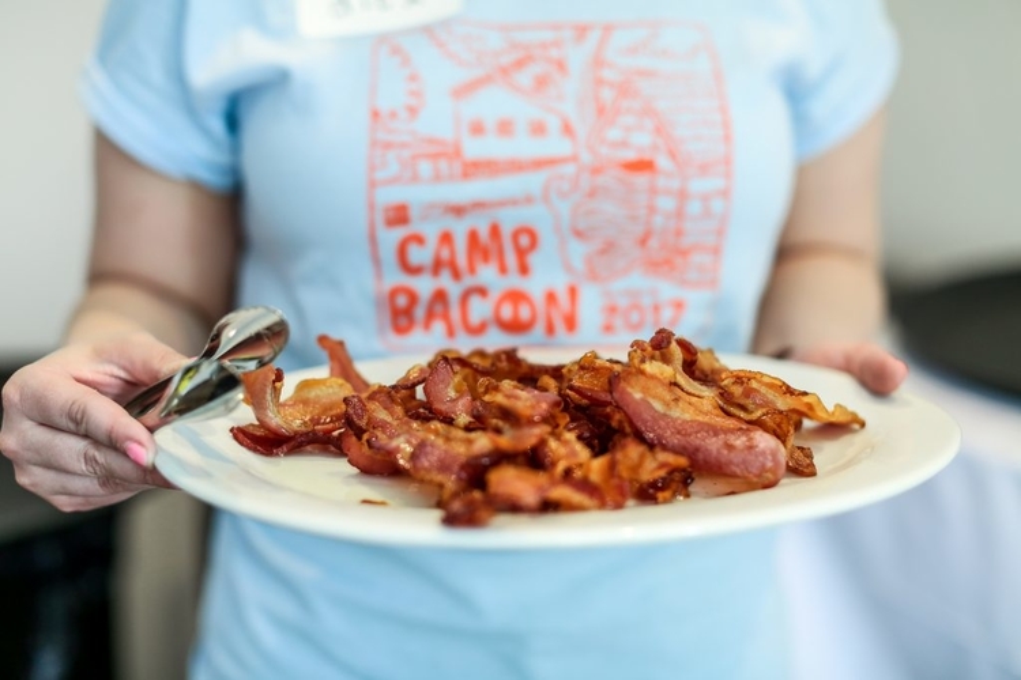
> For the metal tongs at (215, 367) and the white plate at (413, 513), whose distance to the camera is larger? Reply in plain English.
I think the metal tongs.
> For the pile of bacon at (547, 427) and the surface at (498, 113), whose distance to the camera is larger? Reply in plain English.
I think the surface at (498, 113).
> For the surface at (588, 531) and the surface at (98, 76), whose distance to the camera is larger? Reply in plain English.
I think the surface at (98, 76).
